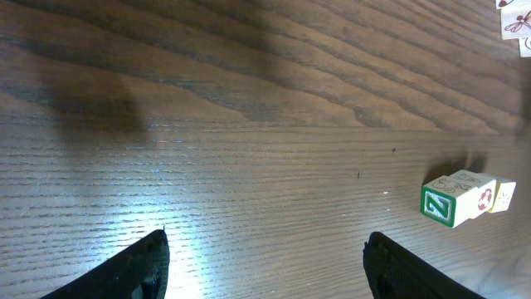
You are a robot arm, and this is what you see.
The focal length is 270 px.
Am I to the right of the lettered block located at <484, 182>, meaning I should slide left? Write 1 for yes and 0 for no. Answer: 0
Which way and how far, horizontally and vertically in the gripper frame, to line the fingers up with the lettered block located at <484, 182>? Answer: The in-plane displacement from the gripper axis to the lettered block located at <484, 182> amounts to 19.0 centimeters right and 5.6 centimeters down.
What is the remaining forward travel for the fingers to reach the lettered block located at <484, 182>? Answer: The lettered block located at <484, 182> is 12.6 centimeters ahead.
